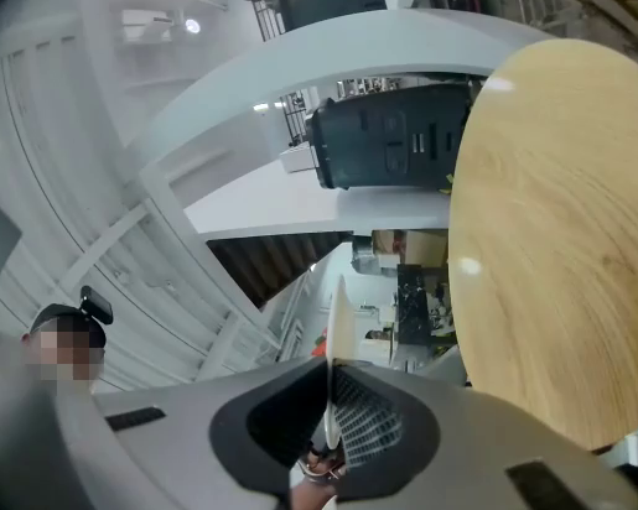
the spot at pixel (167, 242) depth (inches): 56.9
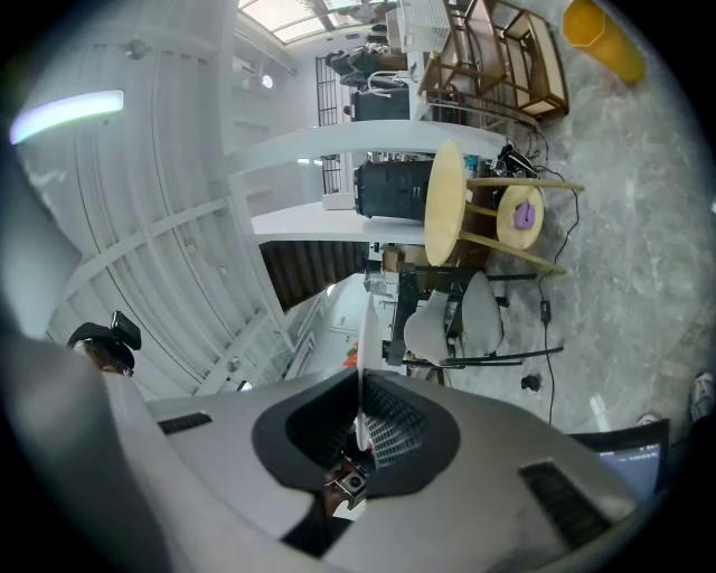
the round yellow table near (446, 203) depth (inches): 23.1
